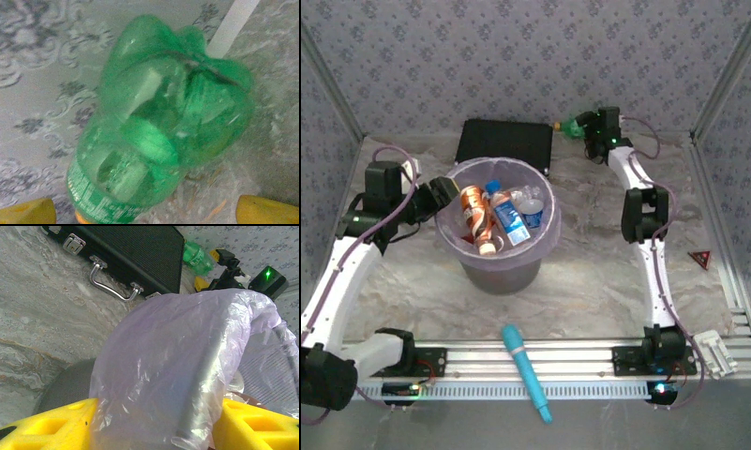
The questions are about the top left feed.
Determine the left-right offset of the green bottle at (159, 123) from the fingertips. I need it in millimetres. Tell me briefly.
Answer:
Looks like 4 mm to the right.
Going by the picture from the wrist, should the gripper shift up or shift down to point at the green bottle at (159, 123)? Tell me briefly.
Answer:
Up, as the camera sees it.
